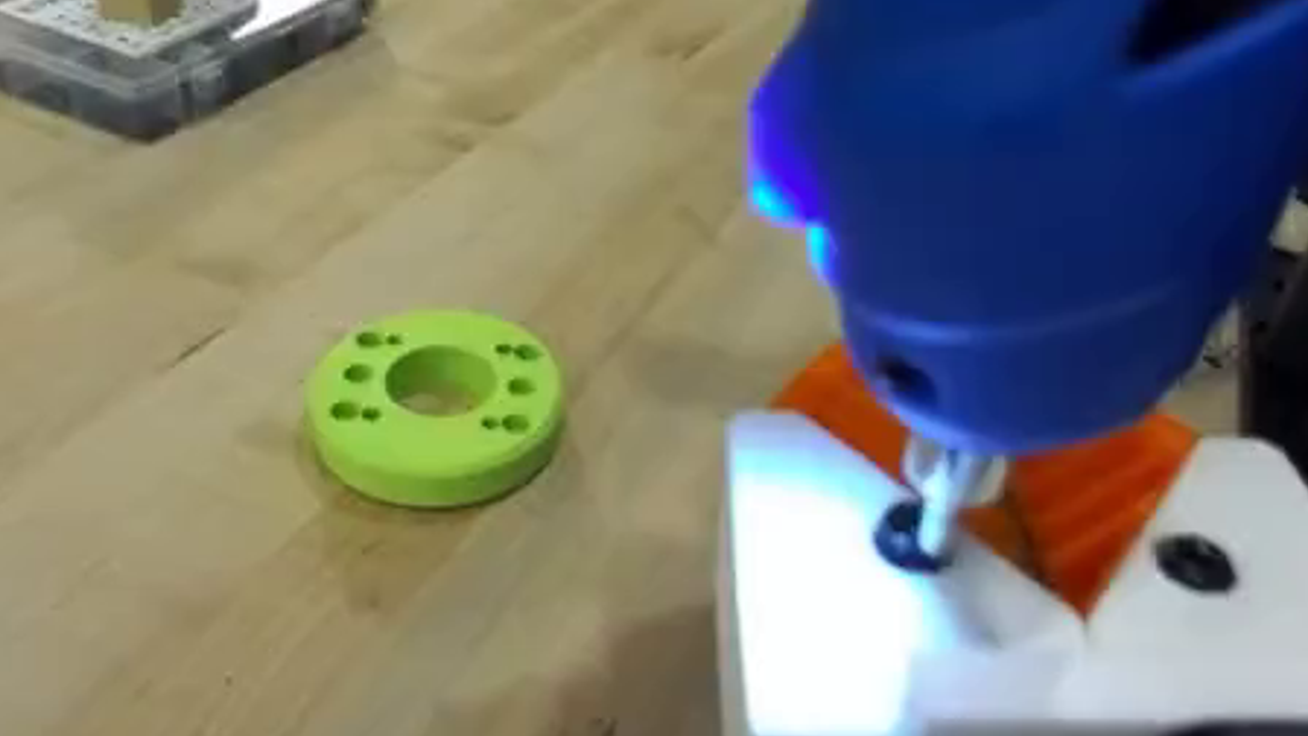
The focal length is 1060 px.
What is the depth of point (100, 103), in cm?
51.9
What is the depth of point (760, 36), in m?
0.72
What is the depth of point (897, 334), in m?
0.13
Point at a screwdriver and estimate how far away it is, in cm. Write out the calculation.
Position in the image: (1072, 59)
Endpoints: (809, 8), (1293, 181)
Size in the image = sqrt((1293 - 809)^2 + (181 - 8)^2) = 514 px
Physical size: about 5.2 cm
Distance = focal length * physical size / size in the image = 1060 * 5.2 / 514 = 10.7 cm
